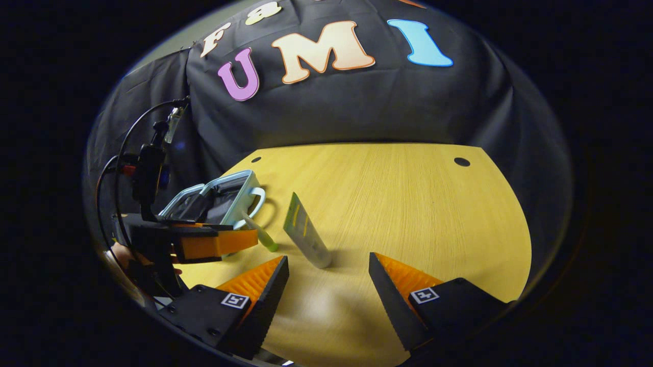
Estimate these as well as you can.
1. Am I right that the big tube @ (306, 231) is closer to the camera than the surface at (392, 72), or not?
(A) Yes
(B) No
A
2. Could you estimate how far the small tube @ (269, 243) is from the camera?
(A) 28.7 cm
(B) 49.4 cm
A
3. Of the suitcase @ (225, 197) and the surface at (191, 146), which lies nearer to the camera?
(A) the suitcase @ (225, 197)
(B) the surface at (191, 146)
A
